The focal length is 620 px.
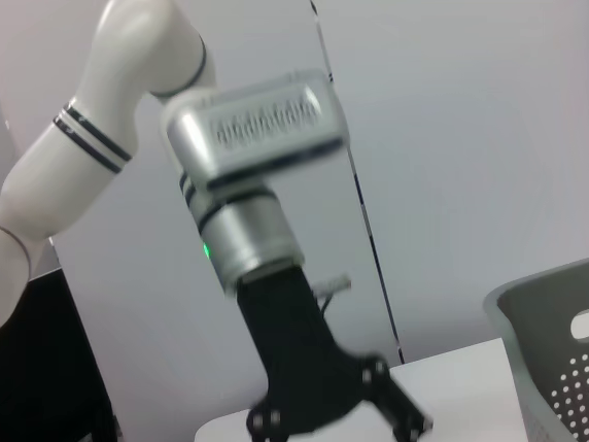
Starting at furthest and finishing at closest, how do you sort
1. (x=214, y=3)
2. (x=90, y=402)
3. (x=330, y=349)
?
(x=90, y=402) → (x=214, y=3) → (x=330, y=349)

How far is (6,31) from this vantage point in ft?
2.45

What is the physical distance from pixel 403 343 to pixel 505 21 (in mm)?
433

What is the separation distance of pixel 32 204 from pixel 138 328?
1.274 feet

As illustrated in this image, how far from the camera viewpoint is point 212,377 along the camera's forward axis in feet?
2.76

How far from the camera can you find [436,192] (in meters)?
0.81

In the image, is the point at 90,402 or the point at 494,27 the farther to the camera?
the point at 90,402

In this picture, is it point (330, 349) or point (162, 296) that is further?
point (162, 296)

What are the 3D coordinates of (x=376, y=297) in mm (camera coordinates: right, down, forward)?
(111, 103, 842)

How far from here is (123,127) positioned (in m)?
0.47

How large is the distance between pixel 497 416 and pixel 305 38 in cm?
47.9

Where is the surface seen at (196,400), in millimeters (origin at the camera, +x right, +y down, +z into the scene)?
(-133, 243, 845)

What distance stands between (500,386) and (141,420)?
46.9 cm

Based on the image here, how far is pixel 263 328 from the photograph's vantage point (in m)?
0.39

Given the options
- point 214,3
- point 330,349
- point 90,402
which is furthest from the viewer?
point 90,402

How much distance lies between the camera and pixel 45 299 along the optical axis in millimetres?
866

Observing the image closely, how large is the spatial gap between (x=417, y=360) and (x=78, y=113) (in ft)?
1.95

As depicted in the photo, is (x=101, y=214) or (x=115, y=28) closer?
(x=115, y=28)

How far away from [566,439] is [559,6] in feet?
1.90

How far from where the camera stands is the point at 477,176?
2.649 feet

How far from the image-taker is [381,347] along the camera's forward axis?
2.826 feet

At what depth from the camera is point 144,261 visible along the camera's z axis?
0.81 m

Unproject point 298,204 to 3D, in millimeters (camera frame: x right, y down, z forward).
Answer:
(5, -21, 806)
